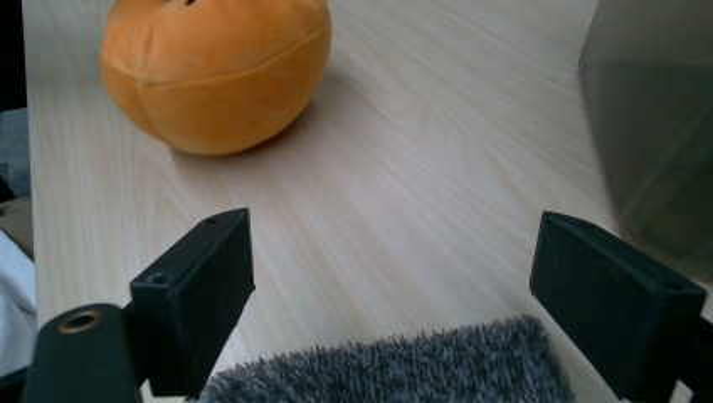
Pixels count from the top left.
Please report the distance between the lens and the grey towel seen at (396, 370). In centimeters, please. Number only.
13.8
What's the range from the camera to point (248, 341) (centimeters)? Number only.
16.3
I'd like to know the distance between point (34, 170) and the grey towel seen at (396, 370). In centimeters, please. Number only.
26.7
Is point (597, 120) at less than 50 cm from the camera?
Yes
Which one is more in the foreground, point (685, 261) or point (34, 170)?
point (685, 261)
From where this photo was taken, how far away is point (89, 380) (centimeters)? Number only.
4.7
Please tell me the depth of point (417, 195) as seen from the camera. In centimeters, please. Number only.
21.1
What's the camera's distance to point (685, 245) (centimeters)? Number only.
15.8
